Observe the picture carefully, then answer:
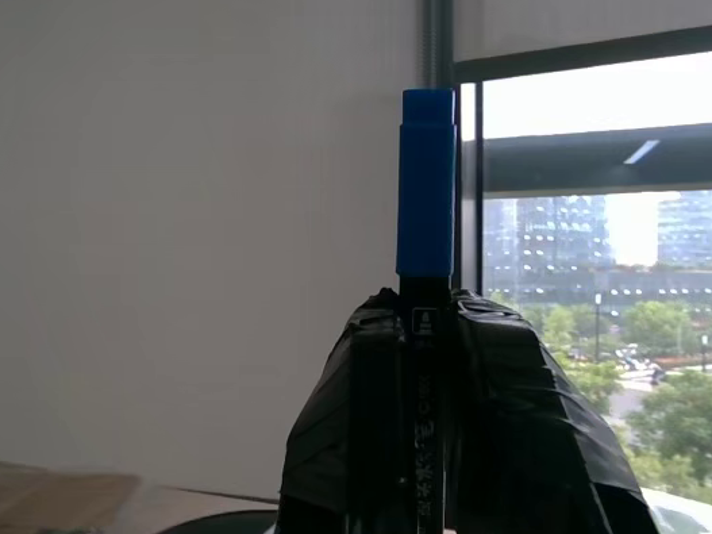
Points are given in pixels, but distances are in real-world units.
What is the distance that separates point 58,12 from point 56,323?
0.466 meters

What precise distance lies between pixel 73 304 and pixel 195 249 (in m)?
0.213

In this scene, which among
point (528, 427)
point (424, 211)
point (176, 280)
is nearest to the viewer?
point (528, 427)

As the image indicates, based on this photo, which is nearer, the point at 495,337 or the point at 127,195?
the point at 495,337

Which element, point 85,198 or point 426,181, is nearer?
point 426,181

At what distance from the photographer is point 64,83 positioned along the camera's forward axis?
797 mm

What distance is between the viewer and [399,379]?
0.219 ft

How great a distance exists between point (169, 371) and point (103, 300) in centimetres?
14.3

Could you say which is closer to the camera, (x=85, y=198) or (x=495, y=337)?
(x=495, y=337)

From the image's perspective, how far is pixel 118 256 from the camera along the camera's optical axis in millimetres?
783

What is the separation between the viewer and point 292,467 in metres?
0.063

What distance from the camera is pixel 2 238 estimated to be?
2.680 ft

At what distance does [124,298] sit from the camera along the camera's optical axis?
2.564 ft

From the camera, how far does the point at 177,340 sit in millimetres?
777

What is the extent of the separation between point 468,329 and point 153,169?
780mm

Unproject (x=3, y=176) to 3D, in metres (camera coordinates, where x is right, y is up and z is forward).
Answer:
(-0.535, 0.137, 0.812)

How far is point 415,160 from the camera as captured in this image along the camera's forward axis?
0.307 feet

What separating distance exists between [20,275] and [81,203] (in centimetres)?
15.2

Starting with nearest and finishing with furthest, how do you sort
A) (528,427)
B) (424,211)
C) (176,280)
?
(528,427)
(424,211)
(176,280)

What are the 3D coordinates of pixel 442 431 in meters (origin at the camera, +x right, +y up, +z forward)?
(0.014, -0.027, 0.088)

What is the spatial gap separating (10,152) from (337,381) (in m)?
0.922

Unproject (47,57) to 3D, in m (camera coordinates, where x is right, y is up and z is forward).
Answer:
(-0.461, 0.314, 0.799)

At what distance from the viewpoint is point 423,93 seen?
0.096 m
